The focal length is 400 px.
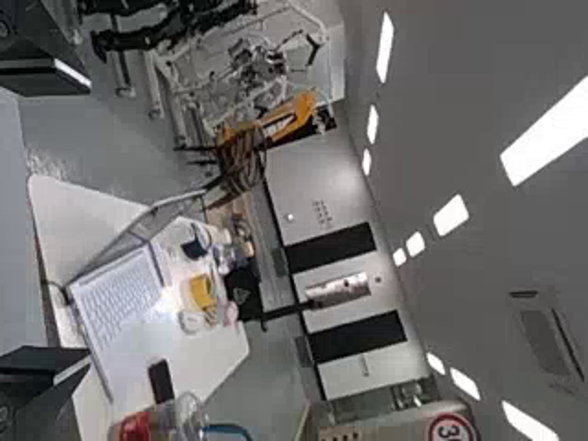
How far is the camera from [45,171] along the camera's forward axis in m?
1.92

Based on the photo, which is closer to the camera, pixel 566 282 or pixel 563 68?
pixel 563 68

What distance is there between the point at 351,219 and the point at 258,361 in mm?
4268

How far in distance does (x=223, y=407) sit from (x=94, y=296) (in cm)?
336.8

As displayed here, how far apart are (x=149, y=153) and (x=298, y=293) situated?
587.5cm

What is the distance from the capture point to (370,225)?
8.62 meters

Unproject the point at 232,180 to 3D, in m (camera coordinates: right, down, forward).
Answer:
(-0.607, -0.386, 3.880)

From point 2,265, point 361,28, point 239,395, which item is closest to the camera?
point 2,265

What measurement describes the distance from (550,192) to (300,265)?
620.9 cm

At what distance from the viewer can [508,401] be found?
4.60 metres

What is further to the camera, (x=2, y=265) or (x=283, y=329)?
(x=283, y=329)

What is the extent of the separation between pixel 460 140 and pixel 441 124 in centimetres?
41.0

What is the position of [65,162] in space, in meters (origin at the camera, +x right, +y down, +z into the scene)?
(-1.254, -0.317, 2.111)

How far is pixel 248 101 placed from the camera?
449.7 cm

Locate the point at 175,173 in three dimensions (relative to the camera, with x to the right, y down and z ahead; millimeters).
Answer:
(-1127, -444, 3730)

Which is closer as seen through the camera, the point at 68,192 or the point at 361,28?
the point at 68,192

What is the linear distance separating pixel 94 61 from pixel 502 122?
308.3cm

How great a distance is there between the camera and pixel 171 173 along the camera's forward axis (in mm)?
3657

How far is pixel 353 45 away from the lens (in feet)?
22.89

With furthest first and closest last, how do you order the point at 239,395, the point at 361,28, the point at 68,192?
the point at 361,28 → the point at 239,395 → the point at 68,192

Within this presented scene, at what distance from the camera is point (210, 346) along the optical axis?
1341 millimetres

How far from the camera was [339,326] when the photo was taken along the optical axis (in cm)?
836.9

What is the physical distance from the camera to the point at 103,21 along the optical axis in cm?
293.4
